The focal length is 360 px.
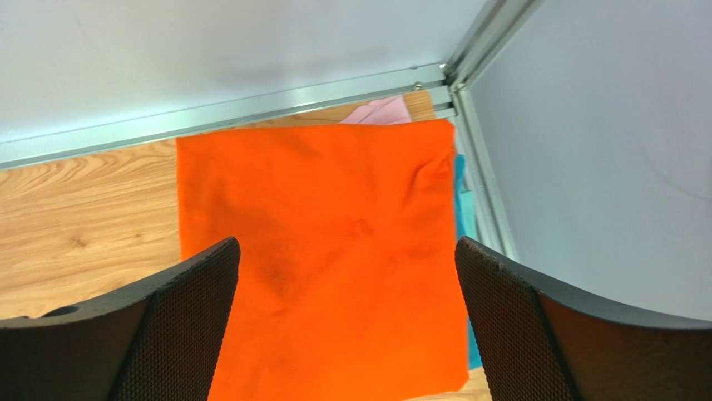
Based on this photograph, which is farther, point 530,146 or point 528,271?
point 530,146

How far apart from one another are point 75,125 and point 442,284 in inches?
15.63

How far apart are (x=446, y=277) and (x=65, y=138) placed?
1.338 ft

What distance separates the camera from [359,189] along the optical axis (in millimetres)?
297

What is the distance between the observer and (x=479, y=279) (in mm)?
122

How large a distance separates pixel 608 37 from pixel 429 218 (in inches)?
7.38

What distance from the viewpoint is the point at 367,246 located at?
0.29 meters

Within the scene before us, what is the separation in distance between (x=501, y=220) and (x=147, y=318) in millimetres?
424

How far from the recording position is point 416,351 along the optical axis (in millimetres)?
278

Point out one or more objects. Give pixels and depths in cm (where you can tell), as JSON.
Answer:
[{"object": "orange t-shirt", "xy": [326, 250], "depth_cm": 28.6}, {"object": "teal strip", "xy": [462, 209]}]

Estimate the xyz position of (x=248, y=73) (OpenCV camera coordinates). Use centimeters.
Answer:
(-10.2, -12.5, 35.5)

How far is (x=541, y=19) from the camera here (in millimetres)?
322

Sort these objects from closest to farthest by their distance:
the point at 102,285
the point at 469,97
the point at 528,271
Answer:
the point at 528,271 → the point at 102,285 → the point at 469,97

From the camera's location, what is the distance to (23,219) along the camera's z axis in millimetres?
358

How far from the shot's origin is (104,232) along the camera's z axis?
36.3 cm

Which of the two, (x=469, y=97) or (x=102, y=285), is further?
(x=469, y=97)

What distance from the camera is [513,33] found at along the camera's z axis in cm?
35.8

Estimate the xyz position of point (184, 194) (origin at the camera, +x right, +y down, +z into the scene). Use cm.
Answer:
(-13.3, -0.4, 28.4)
